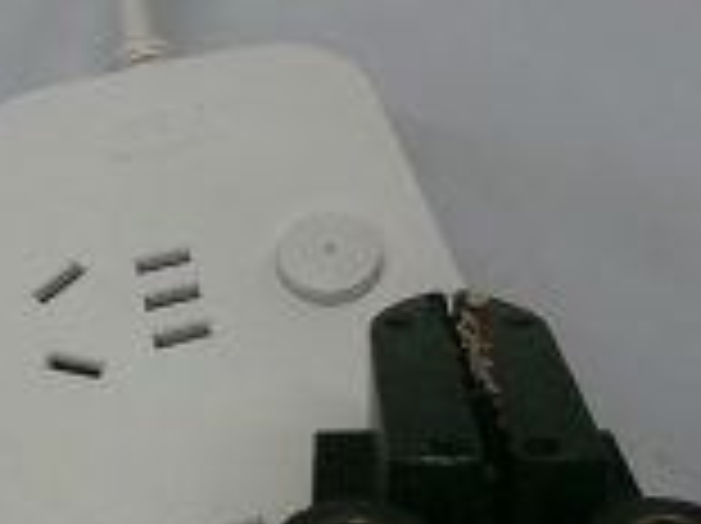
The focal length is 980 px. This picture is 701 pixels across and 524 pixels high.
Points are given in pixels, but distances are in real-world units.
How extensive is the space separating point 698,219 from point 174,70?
0.314 ft

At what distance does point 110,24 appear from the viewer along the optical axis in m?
0.208

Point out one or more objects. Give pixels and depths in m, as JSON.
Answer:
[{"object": "round button", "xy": [327, 255], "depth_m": 0.133}]

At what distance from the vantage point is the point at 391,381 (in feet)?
0.290

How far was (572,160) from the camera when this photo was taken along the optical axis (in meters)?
0.186

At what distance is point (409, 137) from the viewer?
189 mm

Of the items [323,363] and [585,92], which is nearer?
[323,363]

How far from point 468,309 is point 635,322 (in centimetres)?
7.2

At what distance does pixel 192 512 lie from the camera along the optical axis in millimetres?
113

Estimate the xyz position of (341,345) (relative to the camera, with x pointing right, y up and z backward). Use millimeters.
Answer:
(-1, -11, -127)

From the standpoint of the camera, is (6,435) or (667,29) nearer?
(6,435)

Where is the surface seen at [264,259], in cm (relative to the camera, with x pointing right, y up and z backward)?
(-1.2, 0.0, -13.5)

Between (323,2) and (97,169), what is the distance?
0.085 m

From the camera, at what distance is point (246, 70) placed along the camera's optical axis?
0.156 meters

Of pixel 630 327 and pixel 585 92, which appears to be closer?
pixel 630 327

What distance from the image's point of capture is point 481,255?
172 mm

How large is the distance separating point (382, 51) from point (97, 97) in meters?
0.070

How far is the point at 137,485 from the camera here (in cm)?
11.5
